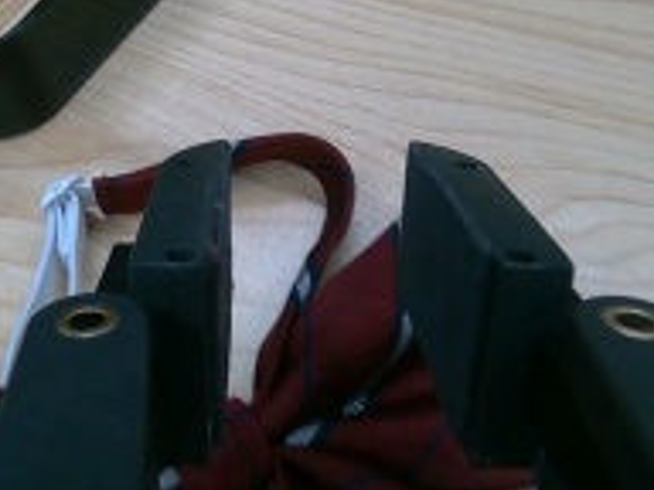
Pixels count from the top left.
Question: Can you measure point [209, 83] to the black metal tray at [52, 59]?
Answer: About 3.8 cm.

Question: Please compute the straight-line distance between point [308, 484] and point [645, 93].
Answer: Somewhere around 12.2 cm.

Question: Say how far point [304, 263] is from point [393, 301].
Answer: Approximately 2.3 cm.

